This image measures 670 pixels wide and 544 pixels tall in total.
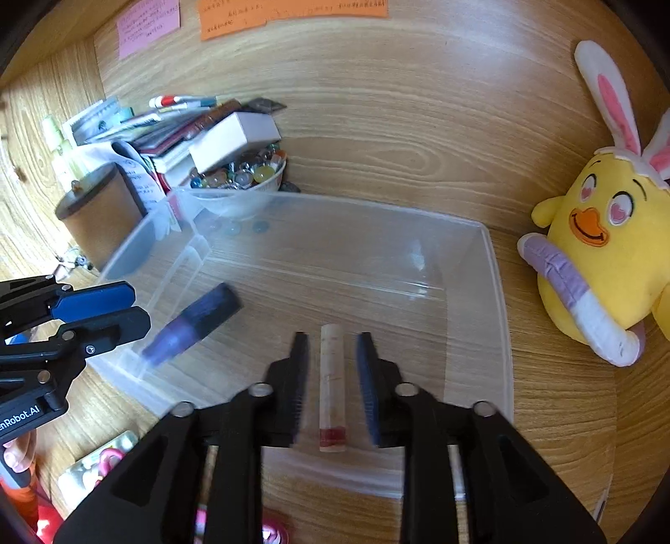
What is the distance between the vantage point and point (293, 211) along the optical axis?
0.614 feet

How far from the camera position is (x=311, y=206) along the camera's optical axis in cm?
17.9

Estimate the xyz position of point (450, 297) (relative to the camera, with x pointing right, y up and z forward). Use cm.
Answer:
(9.9, -1.6, 19.7)

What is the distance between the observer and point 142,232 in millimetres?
165

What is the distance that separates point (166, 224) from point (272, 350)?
0.470ft

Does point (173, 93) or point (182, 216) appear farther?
point (173, 93)

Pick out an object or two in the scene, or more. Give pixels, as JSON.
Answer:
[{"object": "clear plastic bin", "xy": [498, 301]}]

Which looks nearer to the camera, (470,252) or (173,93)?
(470,252)

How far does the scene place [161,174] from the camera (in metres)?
0.214

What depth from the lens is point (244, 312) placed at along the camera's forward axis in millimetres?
204

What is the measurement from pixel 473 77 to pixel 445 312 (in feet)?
0.714

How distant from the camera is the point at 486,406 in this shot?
6.4cm

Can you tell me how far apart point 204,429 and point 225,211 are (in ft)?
0.713

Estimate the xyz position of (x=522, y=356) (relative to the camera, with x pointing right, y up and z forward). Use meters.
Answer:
(0.162, -0.067, 0.165)

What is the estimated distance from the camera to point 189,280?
0.227 metres

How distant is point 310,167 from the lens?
28.7 centimetres

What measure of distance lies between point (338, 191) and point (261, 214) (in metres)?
0.135

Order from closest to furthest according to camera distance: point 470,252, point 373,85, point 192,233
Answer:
point 470,252 → point 373,85 → point 192,233
